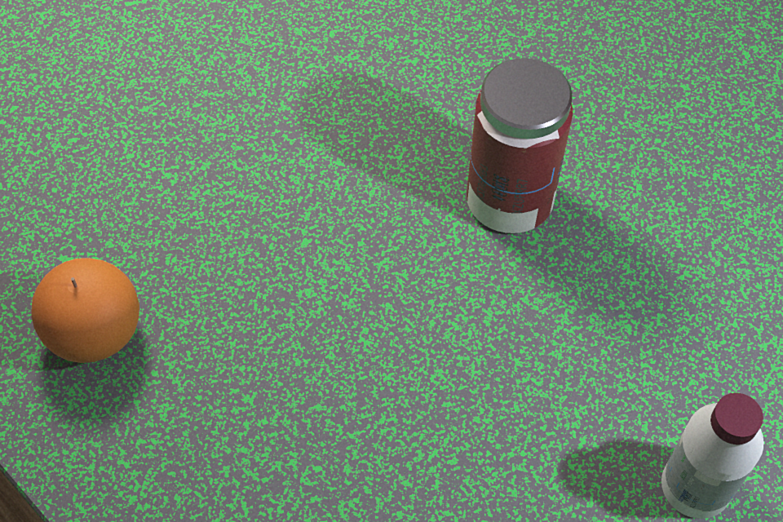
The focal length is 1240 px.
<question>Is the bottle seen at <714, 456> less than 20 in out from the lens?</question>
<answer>no</answer>
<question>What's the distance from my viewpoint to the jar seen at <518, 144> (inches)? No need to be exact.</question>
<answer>35 in</answer>
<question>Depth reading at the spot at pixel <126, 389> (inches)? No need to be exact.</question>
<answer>36 in</answer>
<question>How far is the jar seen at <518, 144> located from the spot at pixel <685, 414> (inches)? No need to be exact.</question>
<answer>9 in</answer>
